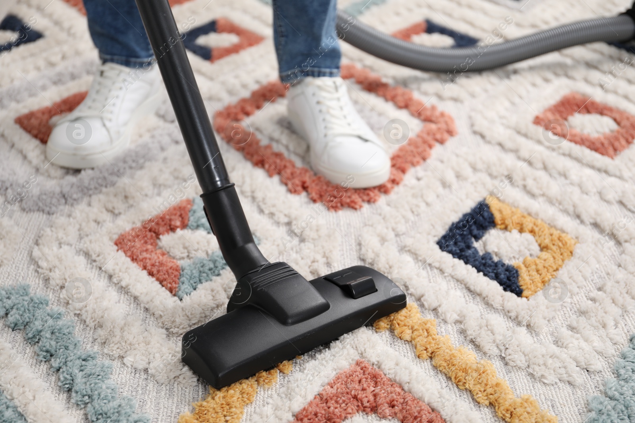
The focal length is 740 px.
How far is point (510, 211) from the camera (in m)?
0.955
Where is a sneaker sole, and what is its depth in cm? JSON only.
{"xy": [112, 150], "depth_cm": 102.0}
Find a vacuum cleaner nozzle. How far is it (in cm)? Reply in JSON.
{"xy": [279, 337], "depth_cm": 76.2}
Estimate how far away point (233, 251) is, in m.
0.811
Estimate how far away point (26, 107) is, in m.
1.103
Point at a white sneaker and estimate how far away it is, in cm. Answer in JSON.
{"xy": [104, 116], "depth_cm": 102.3}
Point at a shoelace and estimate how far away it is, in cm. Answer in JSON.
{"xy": [335, 108], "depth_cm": 102.8}
